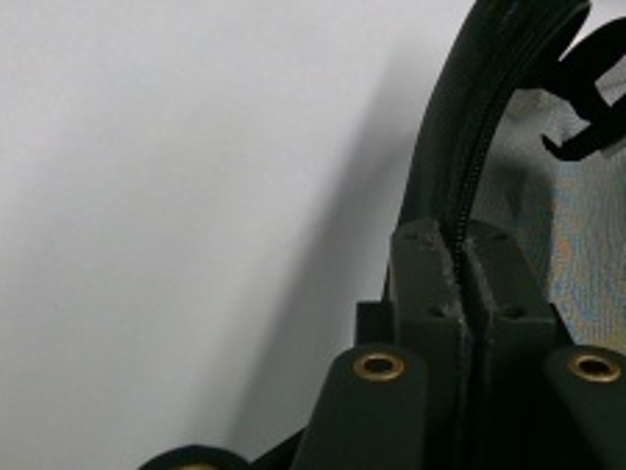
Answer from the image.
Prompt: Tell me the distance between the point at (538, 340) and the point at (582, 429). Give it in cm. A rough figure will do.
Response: around 2 cm

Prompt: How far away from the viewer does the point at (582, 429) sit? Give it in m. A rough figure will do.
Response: around 0.06 m

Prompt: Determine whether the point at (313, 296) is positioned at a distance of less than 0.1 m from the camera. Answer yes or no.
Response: no

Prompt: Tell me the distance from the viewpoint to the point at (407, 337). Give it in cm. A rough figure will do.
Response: around 8 cm

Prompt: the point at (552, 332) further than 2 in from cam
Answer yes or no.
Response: yes

